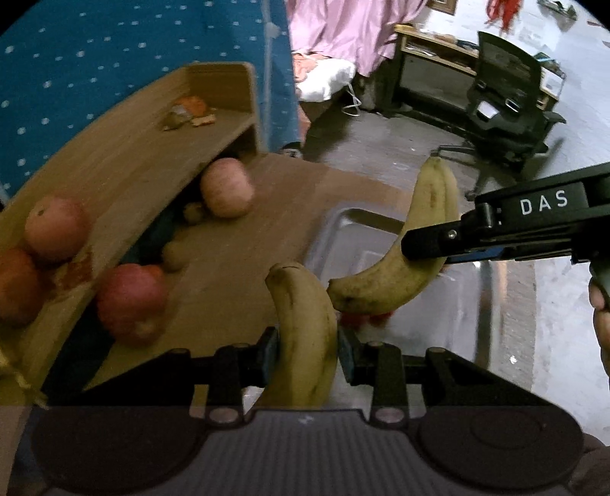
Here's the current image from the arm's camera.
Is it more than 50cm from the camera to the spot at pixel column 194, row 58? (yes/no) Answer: no
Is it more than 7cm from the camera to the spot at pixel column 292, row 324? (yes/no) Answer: yes
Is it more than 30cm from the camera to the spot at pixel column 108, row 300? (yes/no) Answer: no
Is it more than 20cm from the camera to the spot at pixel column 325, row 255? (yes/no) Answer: yes
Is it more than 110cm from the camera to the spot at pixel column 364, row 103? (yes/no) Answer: yes
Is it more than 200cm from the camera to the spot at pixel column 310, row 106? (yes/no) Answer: no
